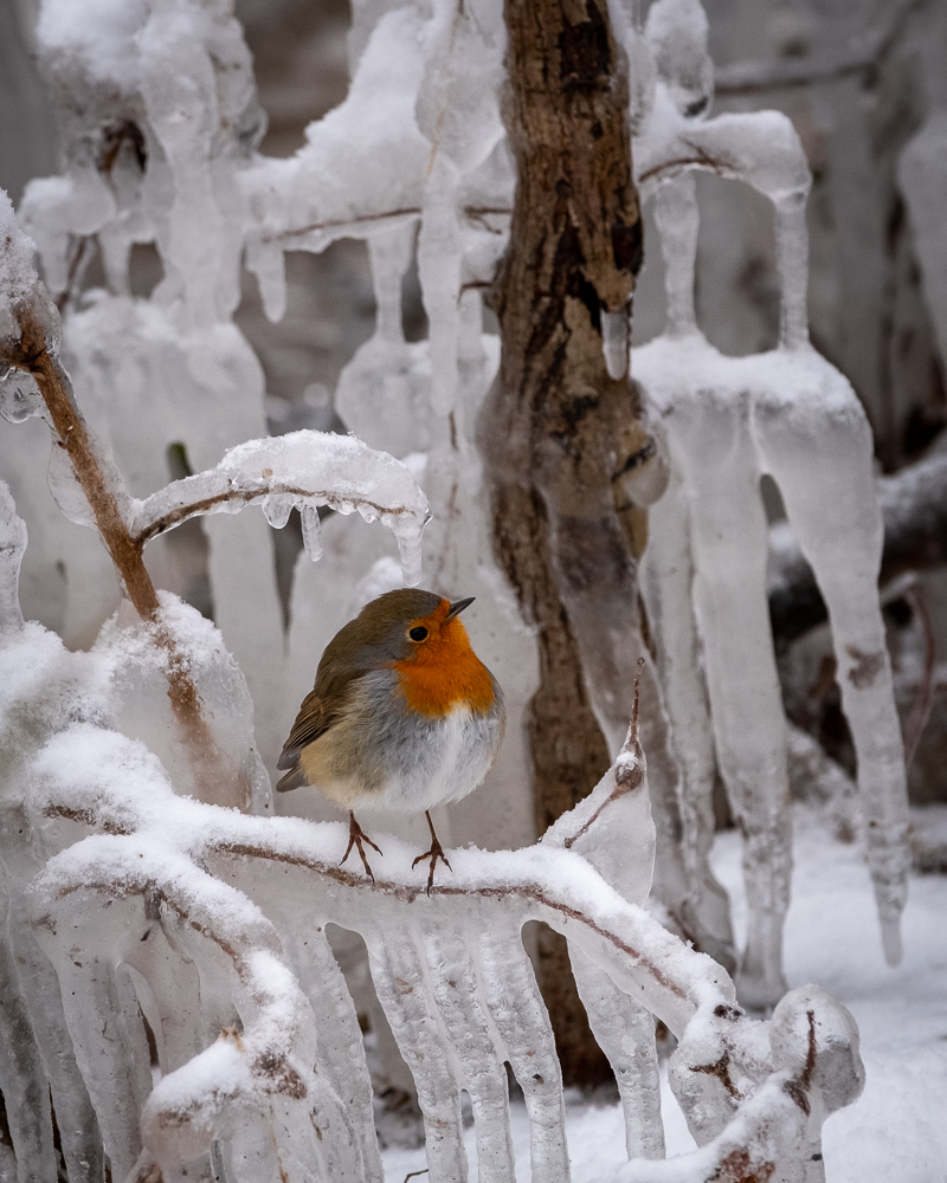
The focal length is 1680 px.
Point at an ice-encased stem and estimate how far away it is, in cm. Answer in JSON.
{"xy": [678, 249], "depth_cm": 96.6}
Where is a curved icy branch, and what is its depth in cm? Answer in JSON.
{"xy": [296, 487], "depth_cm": 66.4}
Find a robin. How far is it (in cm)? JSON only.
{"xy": [397, 716], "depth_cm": 69.5}
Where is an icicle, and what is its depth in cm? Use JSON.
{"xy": [624, 1054], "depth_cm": 65.6}
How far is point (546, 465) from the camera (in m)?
0.913
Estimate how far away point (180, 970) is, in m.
0.660
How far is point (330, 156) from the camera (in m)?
0.979
